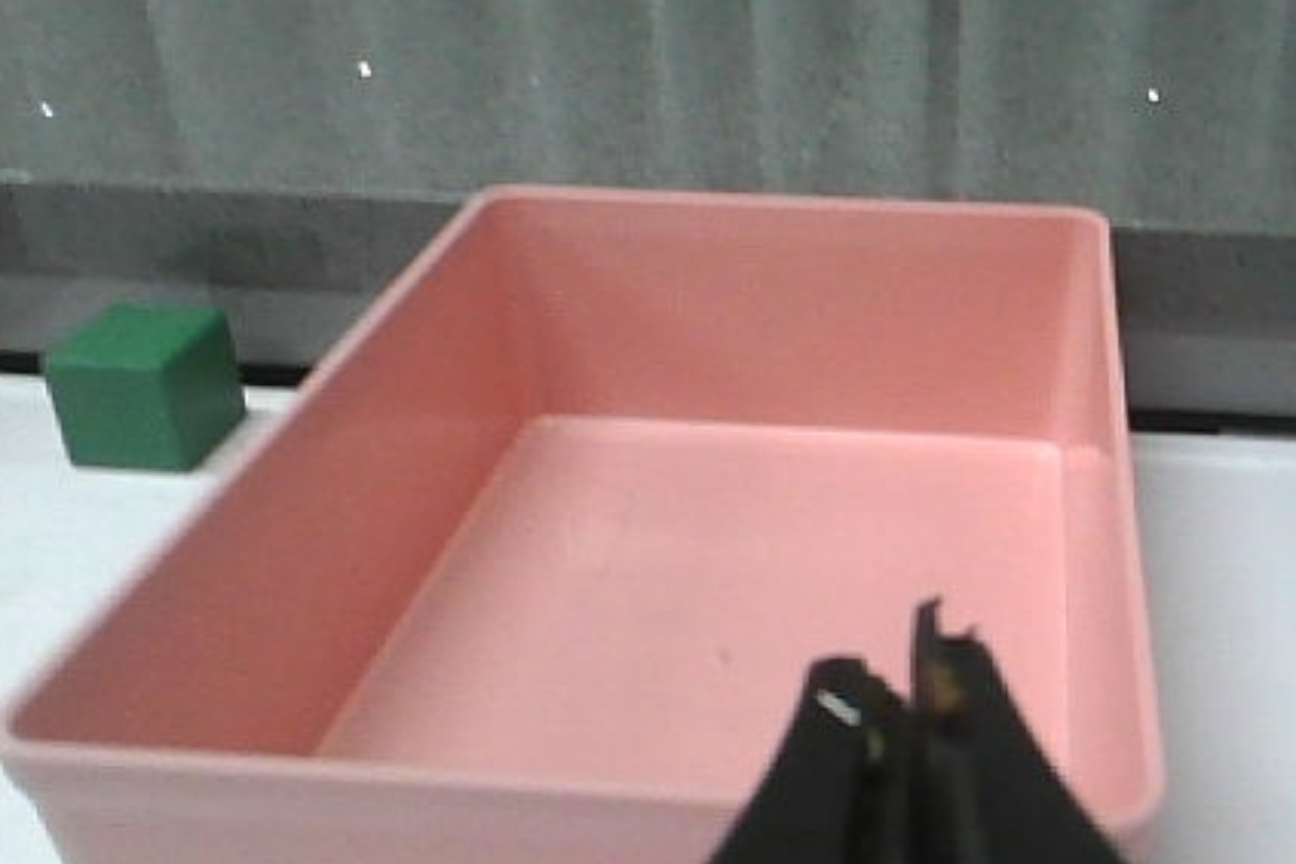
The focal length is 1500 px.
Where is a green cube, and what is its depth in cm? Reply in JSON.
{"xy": [145, 390], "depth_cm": 56.8}
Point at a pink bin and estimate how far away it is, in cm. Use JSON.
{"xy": [479, 687], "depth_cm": 47.0}
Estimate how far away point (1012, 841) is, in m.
0.085
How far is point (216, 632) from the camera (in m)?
0.389
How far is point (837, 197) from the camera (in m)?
0.602
